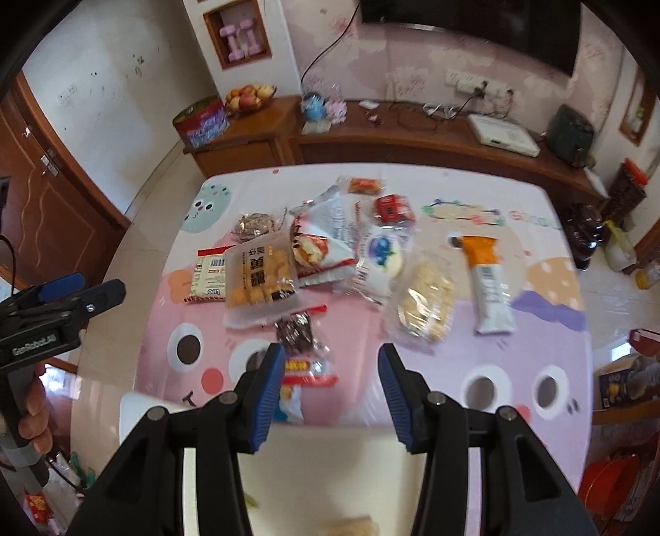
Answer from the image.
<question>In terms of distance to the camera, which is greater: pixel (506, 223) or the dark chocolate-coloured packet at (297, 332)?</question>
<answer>Pixel (506, 223)</answer>
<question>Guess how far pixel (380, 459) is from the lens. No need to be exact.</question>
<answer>About 21 centimetres</answer>
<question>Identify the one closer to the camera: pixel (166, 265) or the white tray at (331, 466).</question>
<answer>The white tray at (331, 466)</answer>
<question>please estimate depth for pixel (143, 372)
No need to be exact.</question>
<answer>About 28 centimetres</answer>
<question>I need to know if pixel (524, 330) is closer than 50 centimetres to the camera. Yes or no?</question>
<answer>Yes</answer>
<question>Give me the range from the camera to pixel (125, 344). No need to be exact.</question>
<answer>About 106 centimetres</answer>
